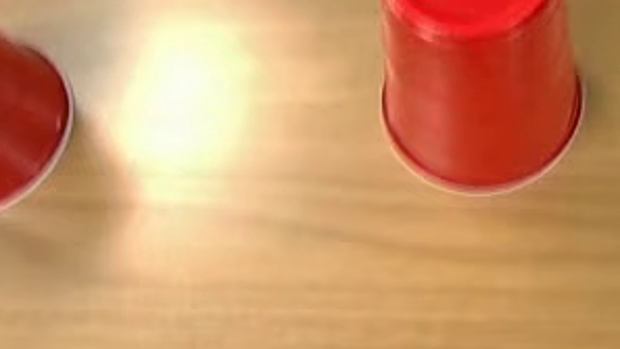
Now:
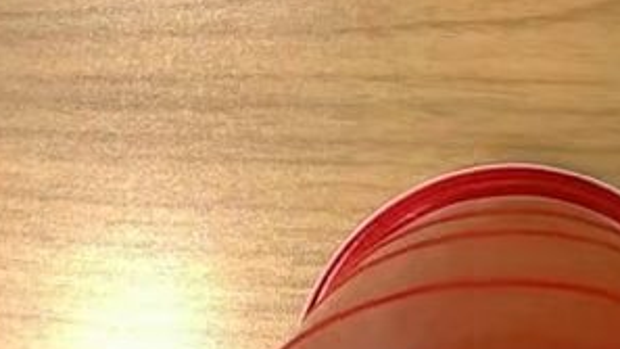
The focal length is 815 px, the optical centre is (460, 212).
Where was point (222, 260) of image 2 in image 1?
[343, 55]
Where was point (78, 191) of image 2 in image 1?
[279, 34]
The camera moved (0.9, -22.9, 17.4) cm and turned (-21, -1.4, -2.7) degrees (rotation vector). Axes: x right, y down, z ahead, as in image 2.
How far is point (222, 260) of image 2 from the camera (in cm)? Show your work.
In image 1: (343, 55)
Lens distortion: small
Corrected for the turn = (343, 55) rotated by (21, 1.4, 2.7) degrees = (363, -300)
Shift in y = -300 - 260 = -560 px
Pixels from centre = -300 - 212 = -512 px
Depth = (focal length · move down - pixels from centre · move ahead) / shift = (815 · (-22.9) - (-512) · 17.4) / (-560) = (-18663.5 - (-8908.8)) / (-560) = -9754.7 / (-560) = 17.4 cm
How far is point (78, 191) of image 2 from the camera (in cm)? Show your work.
In image 1: (279, 34)
Lens distortion: small
Corrected for the turn = (279, 34) rotated by (21, 1.4, 2.7) degrees = (289, -332)
Shift in y = -332 - 191 = -523 px
Pixels from centre = -332 - 212 = -544 px
Depth = (focal length · move down - pixels from centre · move ahead) / shift = (815 · (-22.9) - (-544) · 17.4) / (-523) = (-18663.5 - (-9465.6)) / (-523) = -9197.9 / (-523) = 17.6 cm
